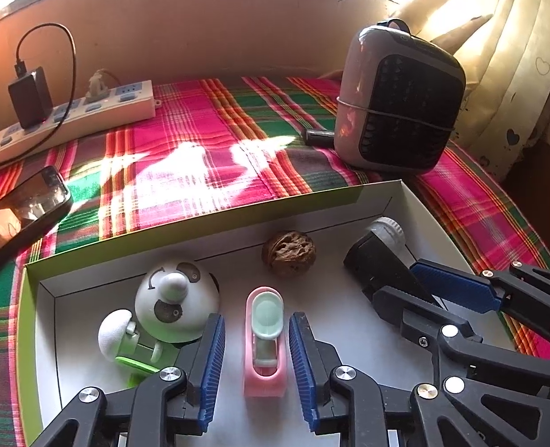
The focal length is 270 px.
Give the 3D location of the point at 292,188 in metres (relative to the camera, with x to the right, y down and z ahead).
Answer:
(0.013, -0.027, 0.209)

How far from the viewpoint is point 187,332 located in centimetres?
11.2

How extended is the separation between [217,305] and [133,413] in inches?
3.02

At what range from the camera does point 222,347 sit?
0.107m

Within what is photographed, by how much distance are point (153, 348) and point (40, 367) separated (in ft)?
0.199

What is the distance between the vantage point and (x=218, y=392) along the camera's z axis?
0.106 m

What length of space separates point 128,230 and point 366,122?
19.2cm

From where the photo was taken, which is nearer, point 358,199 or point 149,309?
point 149,309

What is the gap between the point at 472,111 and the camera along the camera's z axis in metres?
0.507

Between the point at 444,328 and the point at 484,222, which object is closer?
the point at 444,328

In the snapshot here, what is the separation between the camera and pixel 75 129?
0.748ft

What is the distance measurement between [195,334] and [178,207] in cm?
9.5

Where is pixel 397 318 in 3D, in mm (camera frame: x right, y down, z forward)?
(67, 49, 131)

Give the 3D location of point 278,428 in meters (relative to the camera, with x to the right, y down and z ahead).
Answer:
(0.003, 0.092, 0.098)

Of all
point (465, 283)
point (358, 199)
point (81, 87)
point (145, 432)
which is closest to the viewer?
point (145, 432)

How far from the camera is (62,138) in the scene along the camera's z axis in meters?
0.225

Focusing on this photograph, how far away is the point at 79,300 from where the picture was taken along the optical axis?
0.121 m

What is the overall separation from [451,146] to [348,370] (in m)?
0.414

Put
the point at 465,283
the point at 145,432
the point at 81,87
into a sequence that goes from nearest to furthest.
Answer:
the point at 145,432 → the point at 465,283 → the point at 81,87

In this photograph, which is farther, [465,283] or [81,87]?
[81,87]

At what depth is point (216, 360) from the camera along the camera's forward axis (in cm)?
8.8

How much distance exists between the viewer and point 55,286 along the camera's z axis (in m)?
0.112

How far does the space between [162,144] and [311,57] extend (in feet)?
1.106
